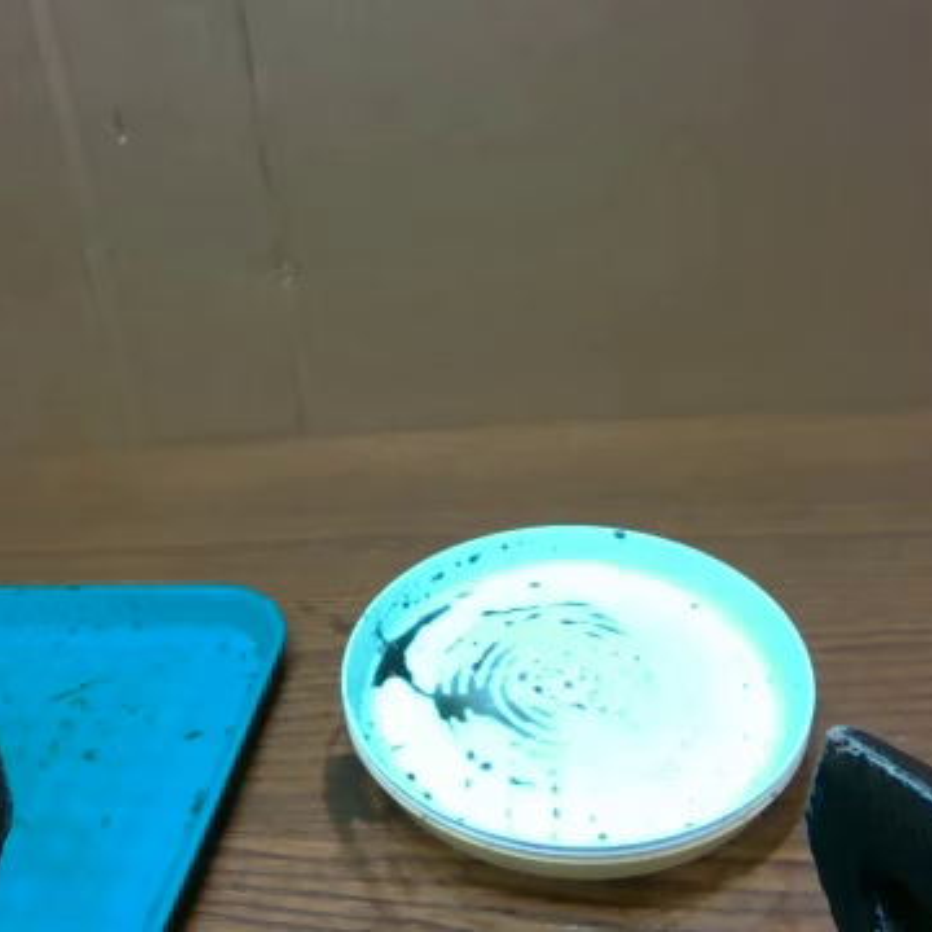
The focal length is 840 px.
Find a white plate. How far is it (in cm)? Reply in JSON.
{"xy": [581, 674], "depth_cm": 35.1}
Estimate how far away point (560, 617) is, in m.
0.383
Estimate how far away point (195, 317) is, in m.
0.626
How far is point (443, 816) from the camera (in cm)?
28.1
